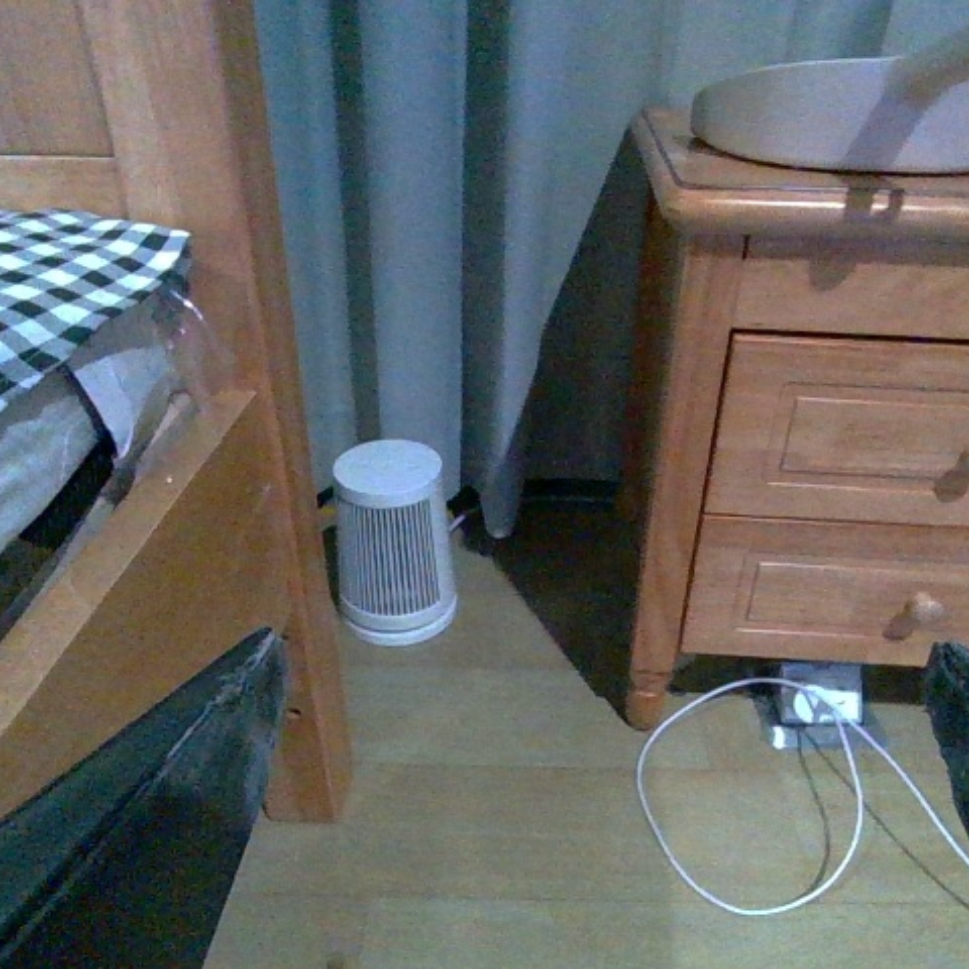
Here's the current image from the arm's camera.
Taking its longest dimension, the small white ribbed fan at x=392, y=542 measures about 21.9 cm.
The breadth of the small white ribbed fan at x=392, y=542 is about 11.4 cm.
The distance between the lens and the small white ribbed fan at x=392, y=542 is 81.2 cm.
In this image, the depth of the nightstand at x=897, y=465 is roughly 59.0 cm.
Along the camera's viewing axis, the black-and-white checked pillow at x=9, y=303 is 31.7 cm out.
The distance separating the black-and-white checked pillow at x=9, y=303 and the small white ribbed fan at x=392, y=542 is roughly 51.4 cm.
